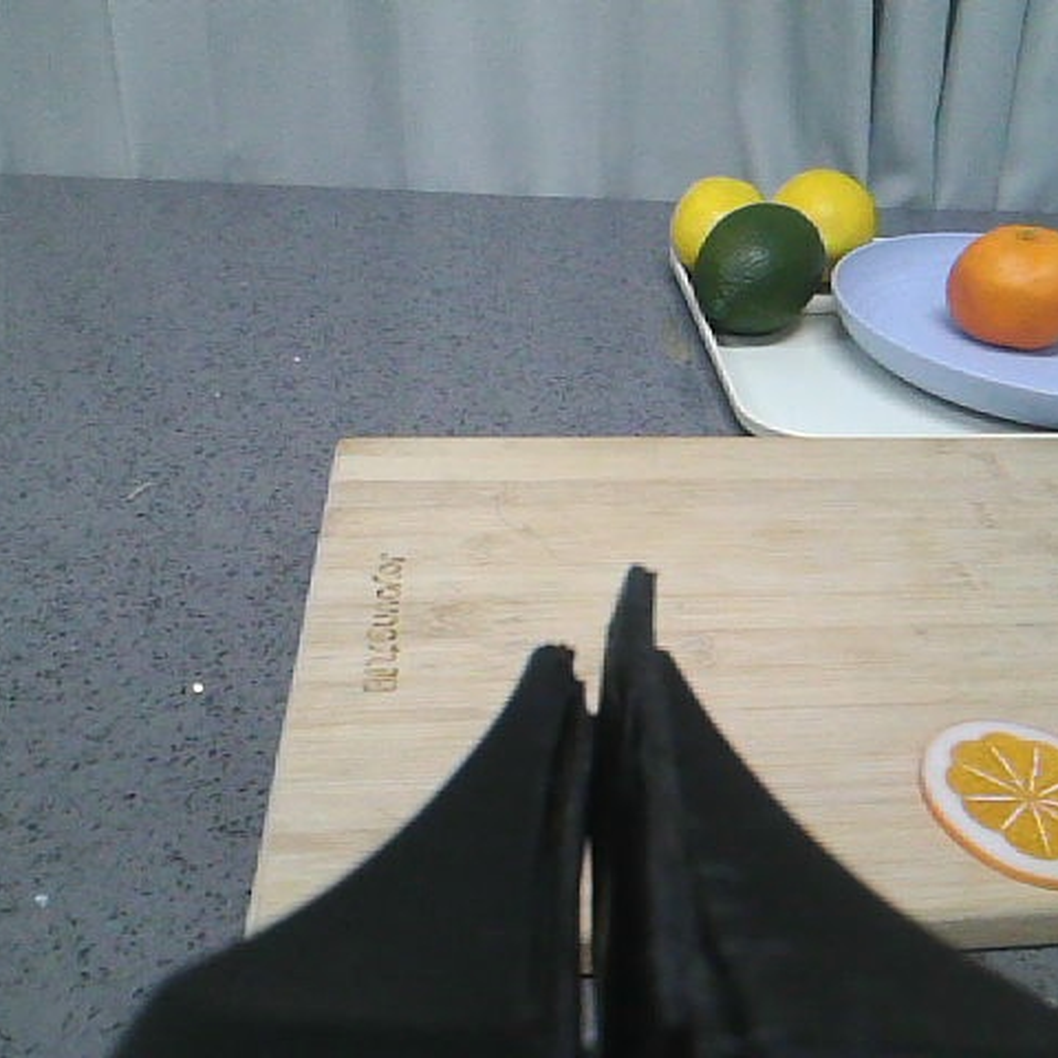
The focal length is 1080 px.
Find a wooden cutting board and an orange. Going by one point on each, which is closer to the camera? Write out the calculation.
Wooden cutting board: at (867, 596), depth ≈ 38.2 cm
Orange: at (1019, 281), depth ≈ 56.3 cm
Depths: 38.2 < 56.3
Answer: wooden cutting board
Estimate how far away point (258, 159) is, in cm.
76.4
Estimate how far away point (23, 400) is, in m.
0.493
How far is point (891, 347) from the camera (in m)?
0.534
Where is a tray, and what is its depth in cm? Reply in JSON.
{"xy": [803, 384], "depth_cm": 55.8}
